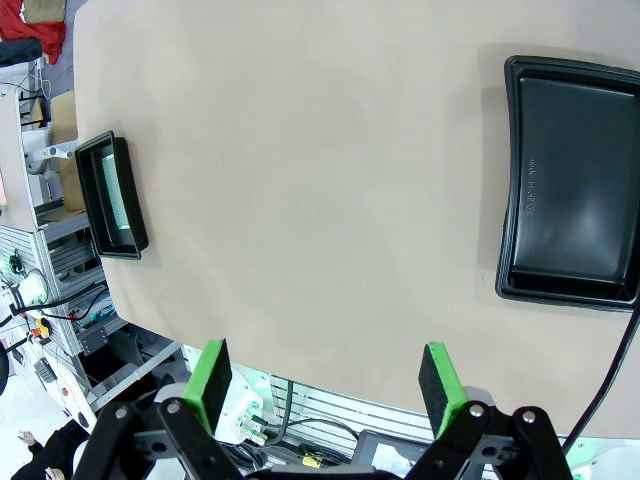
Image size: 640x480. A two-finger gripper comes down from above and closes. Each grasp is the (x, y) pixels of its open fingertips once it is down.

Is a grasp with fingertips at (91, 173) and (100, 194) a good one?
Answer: No

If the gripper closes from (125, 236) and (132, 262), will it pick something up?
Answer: Yes

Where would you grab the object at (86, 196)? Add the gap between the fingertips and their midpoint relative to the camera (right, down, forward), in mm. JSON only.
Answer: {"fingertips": [[109, 160], [112, 116]], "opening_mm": 71, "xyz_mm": [-313, -164, 451]}

